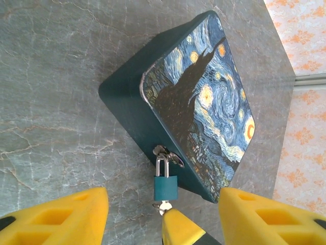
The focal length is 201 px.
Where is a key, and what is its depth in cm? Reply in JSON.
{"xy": [163, 205], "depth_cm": 20.5}
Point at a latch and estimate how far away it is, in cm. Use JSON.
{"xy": [170, 155], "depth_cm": 18.9}
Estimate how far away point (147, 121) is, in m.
0.169
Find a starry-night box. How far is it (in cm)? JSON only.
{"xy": [203, 102], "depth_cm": 19.4}
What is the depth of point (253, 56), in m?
0.432
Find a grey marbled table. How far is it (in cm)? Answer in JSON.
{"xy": [51, 76], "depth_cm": 17.0}
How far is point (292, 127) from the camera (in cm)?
68.9
